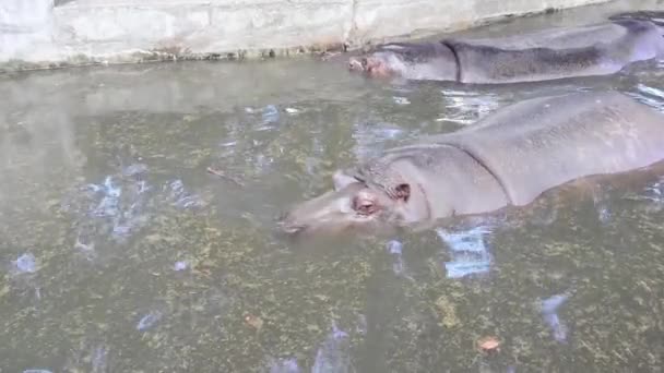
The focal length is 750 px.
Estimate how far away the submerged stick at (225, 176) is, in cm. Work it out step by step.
Edge pixels: (206, 167), (244, 185)
True size: about 27.3 cm
Size in the image = sqrt((244 - 206)^2 + (185 - 167)^2) = 42 px
Distance from the camera = focal length * true size / size in the image = 750 * 27.3 / 42 = 487.5 cm
